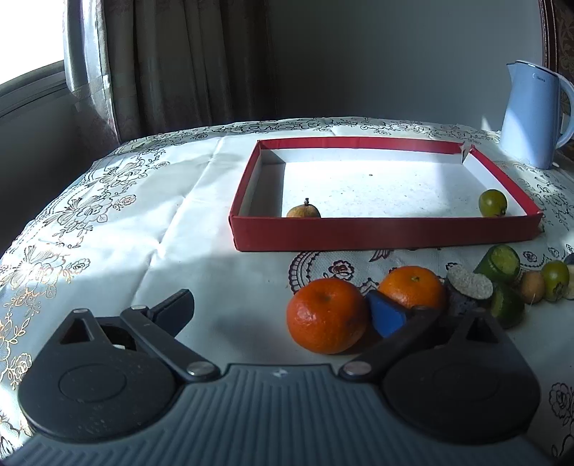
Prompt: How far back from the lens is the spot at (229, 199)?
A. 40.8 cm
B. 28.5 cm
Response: B

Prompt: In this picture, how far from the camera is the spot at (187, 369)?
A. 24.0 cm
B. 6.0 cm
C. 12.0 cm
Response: B

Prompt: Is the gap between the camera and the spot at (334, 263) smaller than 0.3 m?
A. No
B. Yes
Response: B

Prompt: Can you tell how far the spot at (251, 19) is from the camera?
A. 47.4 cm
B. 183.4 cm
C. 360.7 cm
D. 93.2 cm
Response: D

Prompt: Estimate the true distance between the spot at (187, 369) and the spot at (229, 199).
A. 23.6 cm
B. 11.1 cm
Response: A

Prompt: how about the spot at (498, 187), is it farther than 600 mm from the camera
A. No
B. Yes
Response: A

